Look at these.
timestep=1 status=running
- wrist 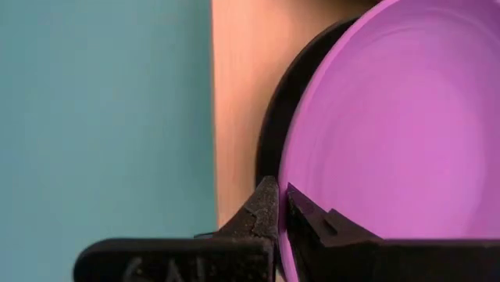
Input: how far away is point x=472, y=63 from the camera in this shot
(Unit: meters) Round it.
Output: Looks like 0.14m.
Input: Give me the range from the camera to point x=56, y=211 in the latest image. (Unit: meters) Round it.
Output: 0.25m.
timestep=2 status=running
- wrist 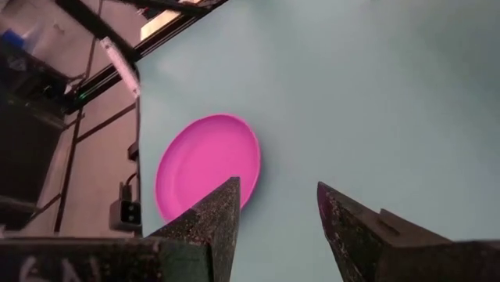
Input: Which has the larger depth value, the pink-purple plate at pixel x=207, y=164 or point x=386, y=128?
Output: The pink-purple plate at pixel x=207, y=164, it's more distant.
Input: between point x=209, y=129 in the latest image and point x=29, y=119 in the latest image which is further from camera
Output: The more distant is point x=29, y=119 in the latest image.
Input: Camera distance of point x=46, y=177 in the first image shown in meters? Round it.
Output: Somewhere near 0.25m.
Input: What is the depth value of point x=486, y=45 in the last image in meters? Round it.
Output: 0.32m or so.
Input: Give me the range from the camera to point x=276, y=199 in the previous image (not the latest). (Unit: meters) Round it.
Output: Approximately 0.08m.
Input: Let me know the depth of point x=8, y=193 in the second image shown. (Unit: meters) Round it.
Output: Close to 2.11m.
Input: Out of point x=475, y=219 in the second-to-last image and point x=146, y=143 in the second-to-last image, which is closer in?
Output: The closer one is point x=475, y=219 in the second-to-last image.
